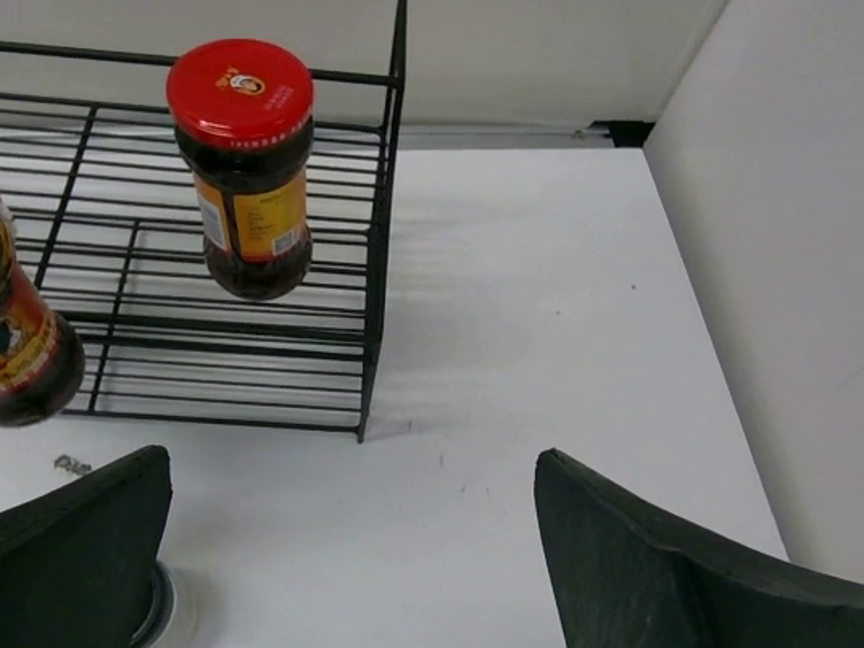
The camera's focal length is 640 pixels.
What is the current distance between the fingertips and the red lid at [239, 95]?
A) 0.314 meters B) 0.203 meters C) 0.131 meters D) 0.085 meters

B

